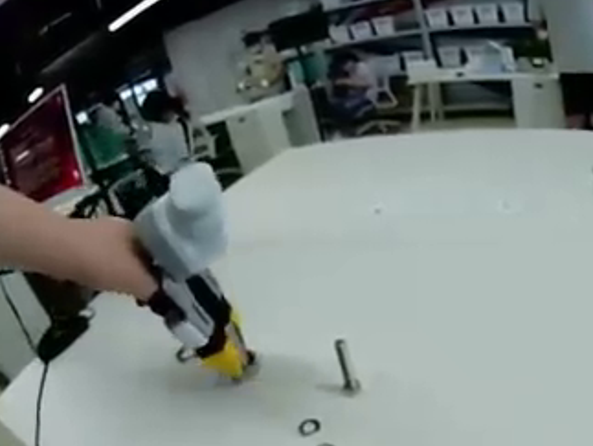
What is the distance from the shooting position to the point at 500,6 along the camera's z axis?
3.791 m

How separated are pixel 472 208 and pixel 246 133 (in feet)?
10.564

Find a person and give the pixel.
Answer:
(571,19)

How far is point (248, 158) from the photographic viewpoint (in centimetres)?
369.3

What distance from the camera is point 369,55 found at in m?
4.949

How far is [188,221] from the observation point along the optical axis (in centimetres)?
27.0

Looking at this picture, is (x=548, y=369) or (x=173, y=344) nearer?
(x=548, y=369)

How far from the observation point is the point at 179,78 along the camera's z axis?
5.461 m

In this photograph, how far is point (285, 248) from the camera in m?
0.628

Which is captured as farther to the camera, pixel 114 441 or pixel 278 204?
pixel 278 204

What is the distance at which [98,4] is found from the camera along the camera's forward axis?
3.970 metres

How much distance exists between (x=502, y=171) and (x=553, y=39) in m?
2.054

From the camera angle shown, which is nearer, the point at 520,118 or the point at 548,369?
the point at 548,369

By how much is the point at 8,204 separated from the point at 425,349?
37.8cm

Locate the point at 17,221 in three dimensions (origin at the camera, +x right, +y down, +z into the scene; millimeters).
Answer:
(-198, -12, 228)

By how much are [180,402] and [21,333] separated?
194.5 centimetres

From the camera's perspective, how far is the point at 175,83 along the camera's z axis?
18.011 feet

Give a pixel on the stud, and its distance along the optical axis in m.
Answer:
[346, 366], 0.308 m

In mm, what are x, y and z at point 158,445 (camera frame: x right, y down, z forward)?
(-134, 209, 312)
